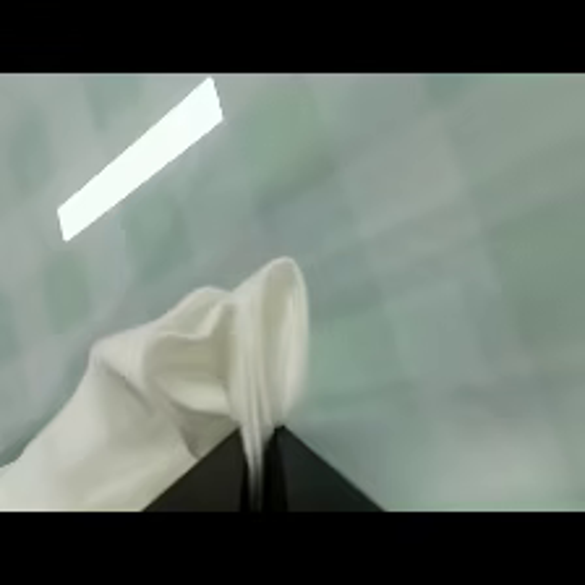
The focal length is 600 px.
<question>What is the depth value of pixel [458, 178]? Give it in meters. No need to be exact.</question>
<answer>About 0.18 meters.</answer>
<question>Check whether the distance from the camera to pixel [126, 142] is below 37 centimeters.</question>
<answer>Yes.</answer>
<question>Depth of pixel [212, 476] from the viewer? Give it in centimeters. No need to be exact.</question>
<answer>About 15 centimeters.</answer>
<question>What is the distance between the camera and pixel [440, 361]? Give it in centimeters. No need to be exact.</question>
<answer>About 19 centimeters.</answer>
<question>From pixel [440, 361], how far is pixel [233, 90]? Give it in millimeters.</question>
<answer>About 132 millimeters.</answer>
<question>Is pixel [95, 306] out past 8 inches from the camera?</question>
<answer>Yes.</answer>
